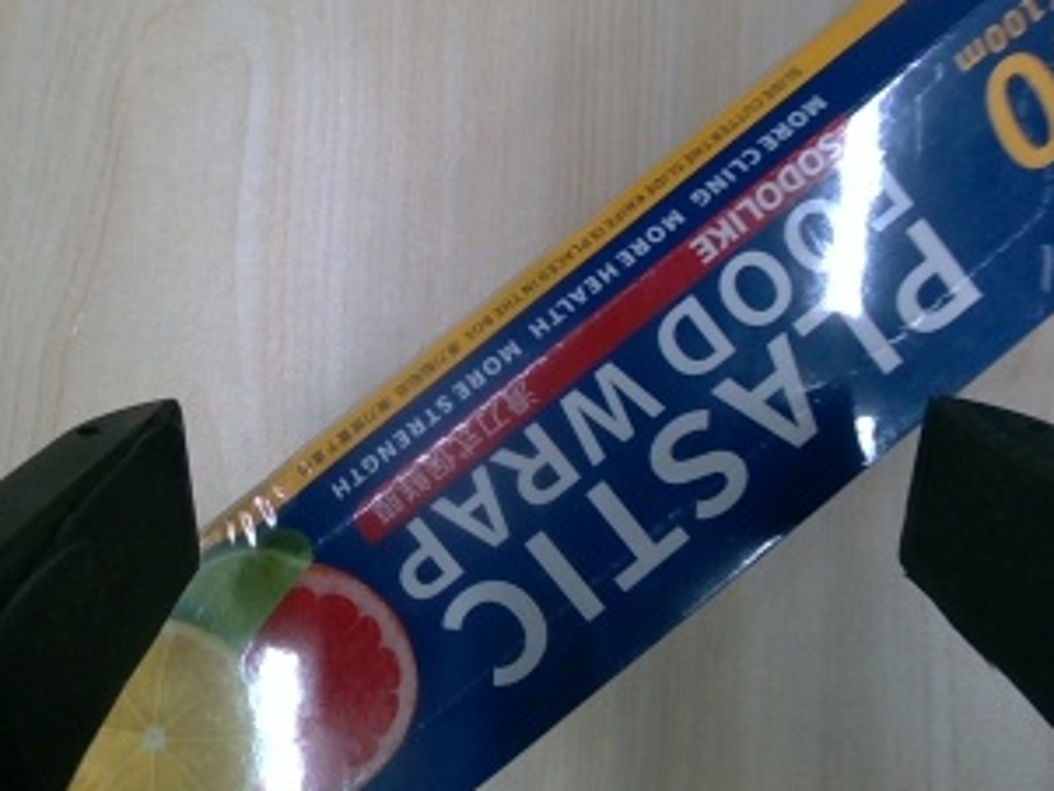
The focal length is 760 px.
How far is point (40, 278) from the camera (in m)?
0.161
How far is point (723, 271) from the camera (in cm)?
10.3
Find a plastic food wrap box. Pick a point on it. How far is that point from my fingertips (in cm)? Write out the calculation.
Where the fingertips would meet: at (537, 428), depth ≈ 11.4 cm
Plastic food wrap box: at (702, 365), depth ≈ 10.2 cm
Ahead = object depth − fingertip depth = 10.2 − 11.4 = -1.2 cm
Right of the fingertips ≈ 2.1 cm
Down from the fingertips ≈ -0.9 cm
Distance = √(ahead² + right² + down²) = √((-1.2)² + 2.1² + (-0.9)²) = 2.6 cm
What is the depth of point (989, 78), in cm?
10.4
